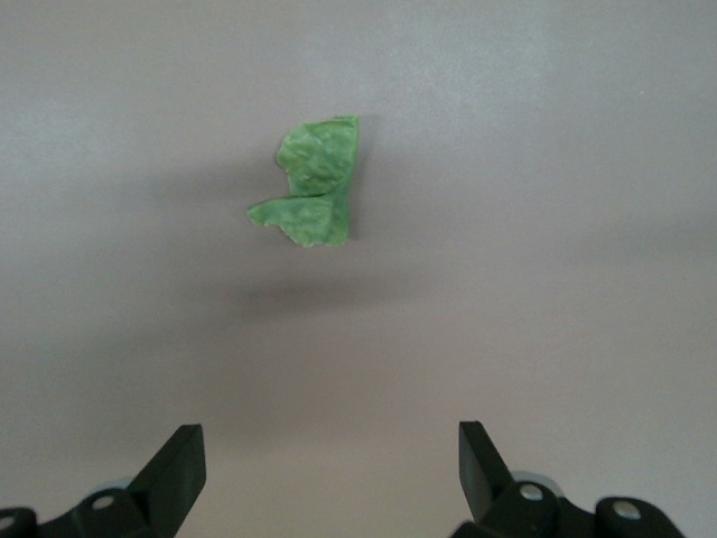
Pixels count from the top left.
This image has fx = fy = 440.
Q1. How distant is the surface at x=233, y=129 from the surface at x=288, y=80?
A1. 6.1 cm.

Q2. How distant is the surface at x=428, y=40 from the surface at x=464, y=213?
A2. 14.1 cm.

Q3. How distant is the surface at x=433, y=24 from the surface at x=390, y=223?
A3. 15.9 cm.

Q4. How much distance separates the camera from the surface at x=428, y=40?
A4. 33.5 cm.

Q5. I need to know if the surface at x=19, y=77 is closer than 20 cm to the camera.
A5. No.

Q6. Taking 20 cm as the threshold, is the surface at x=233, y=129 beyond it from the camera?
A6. Yes.

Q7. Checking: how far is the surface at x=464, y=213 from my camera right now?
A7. 37.7 cm.

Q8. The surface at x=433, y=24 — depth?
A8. 33.1 cm.

